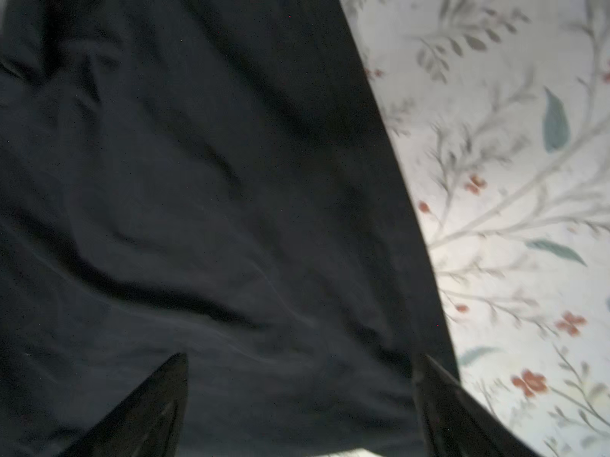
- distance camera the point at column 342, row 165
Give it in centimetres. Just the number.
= 18.0
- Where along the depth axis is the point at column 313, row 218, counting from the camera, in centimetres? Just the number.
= 18.8
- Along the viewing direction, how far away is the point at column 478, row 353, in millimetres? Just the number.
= 184
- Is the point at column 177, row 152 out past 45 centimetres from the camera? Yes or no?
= No.
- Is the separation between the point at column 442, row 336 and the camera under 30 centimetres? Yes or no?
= Yes.
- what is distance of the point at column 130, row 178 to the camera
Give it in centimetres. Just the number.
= 20.1
